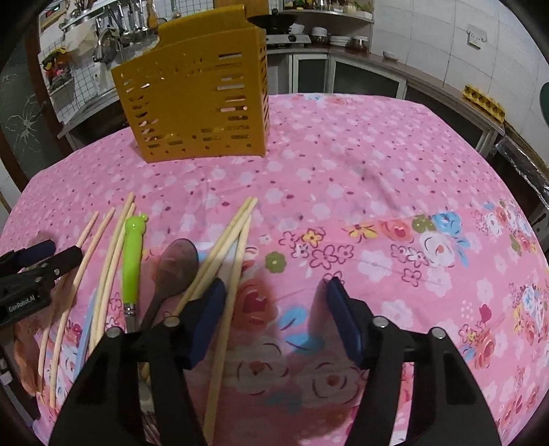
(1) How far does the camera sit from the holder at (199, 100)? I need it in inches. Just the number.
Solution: 6.3
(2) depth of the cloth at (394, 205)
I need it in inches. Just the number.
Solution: 6.3
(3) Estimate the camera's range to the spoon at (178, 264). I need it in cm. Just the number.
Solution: 13.0
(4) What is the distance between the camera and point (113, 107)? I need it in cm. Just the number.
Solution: 62.2
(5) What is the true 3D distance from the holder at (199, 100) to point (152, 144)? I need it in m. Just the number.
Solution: 0.083
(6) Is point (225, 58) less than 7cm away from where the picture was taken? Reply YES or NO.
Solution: NO
